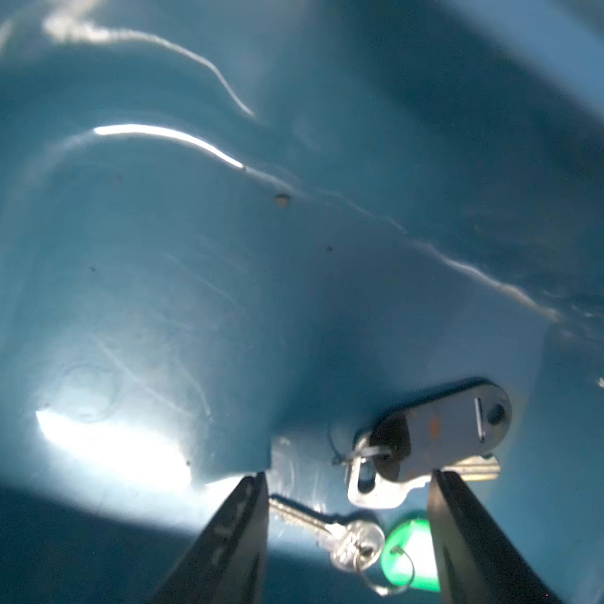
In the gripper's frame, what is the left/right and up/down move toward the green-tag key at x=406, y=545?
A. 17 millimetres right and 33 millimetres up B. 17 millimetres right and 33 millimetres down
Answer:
B.
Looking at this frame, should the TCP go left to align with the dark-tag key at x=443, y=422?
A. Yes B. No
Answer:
B.
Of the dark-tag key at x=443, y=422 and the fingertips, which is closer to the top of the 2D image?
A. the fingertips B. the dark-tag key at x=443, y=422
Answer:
B.
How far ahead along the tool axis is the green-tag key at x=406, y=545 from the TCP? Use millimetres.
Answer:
11 millimetres
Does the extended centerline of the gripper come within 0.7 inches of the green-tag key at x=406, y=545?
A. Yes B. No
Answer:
B.
